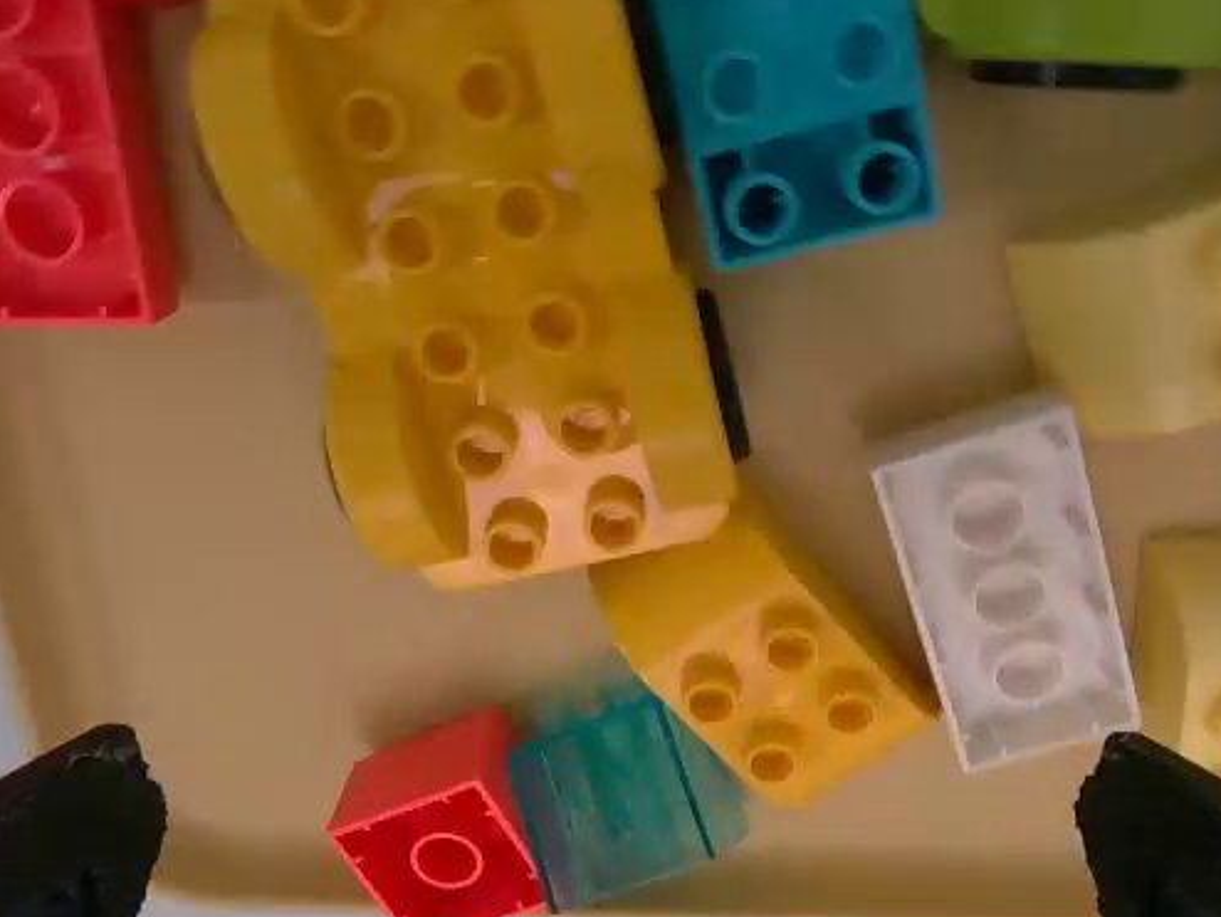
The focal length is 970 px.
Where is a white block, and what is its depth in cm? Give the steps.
Pixel: (982, 493)
Edges: (912, 607), (1104, 556)
Size in the image = √((1104 − 912)² + (607 − 556)²) = 199 px
True size ≈ 3.2 cm
Distance = focal length × true size ÷ size in the image = 970 × 3.2 ÷ 199 = 15.6 cm
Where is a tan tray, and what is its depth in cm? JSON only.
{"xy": [186, 591], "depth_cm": 18.1}
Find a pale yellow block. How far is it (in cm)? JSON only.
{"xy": [1214, 300], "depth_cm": 13.5}
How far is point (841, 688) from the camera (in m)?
0.159
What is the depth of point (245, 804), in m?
0.198
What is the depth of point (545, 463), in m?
0.146
